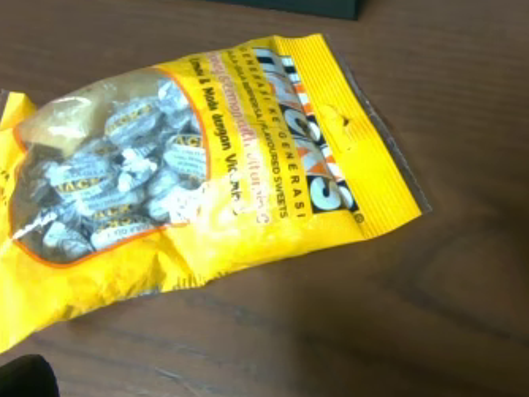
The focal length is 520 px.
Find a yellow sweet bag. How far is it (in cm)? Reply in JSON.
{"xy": [206, 168], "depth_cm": 18.8}
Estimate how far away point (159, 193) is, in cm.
18.9
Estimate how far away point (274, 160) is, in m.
0.189
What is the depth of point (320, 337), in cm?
19.9
